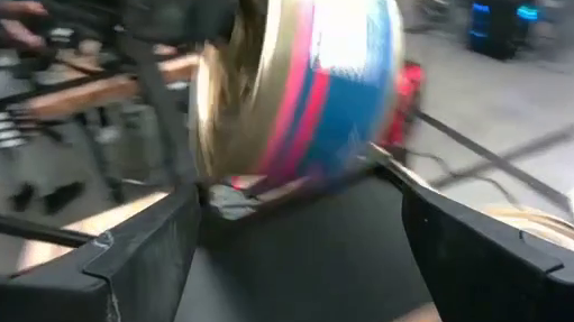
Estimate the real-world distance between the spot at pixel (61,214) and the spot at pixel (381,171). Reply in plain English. Around 2106 mm, point to point.
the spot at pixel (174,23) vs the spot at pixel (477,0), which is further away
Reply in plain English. That would be the spot at pixel (477,0).
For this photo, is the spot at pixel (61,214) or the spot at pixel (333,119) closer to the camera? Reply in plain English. The spot at pixel (333,119) sits closer.
